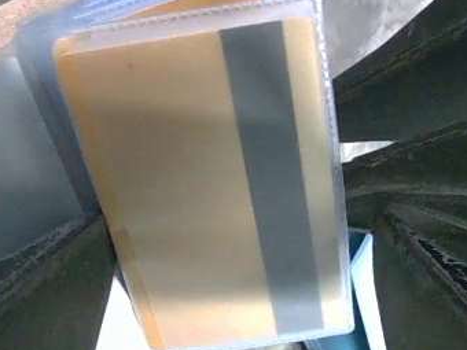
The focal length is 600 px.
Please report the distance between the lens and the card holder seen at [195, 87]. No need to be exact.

around 0.11 m

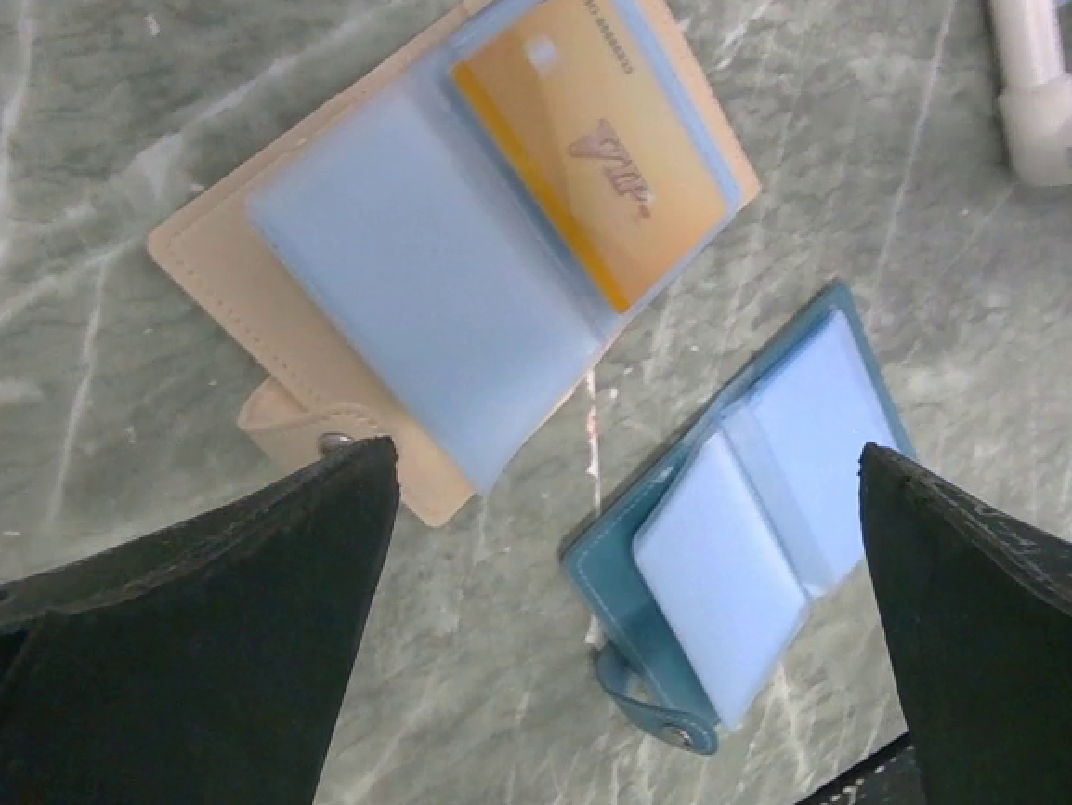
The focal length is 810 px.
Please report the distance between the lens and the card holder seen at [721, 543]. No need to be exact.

around 0.28 m

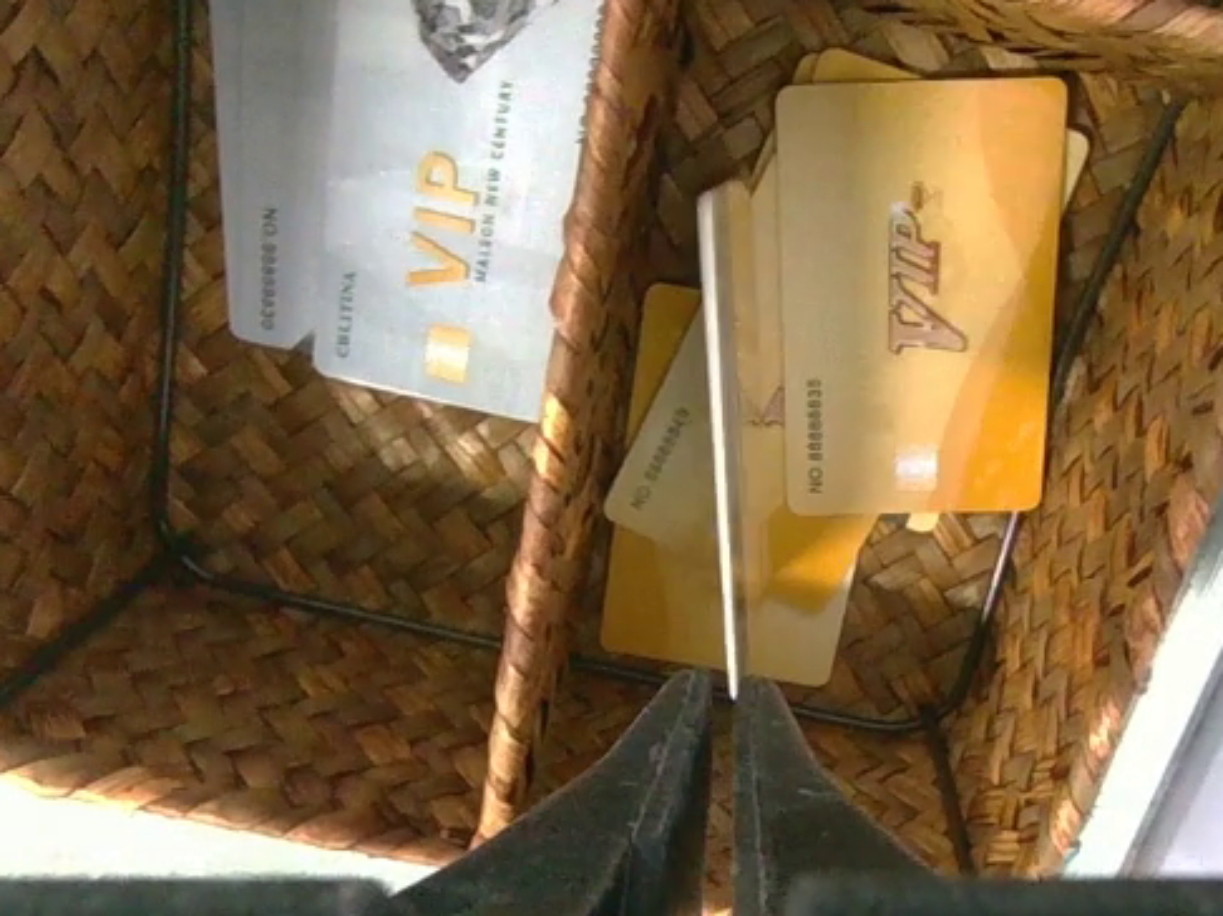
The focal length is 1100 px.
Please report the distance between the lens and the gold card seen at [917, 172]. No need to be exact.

around 0.21 m

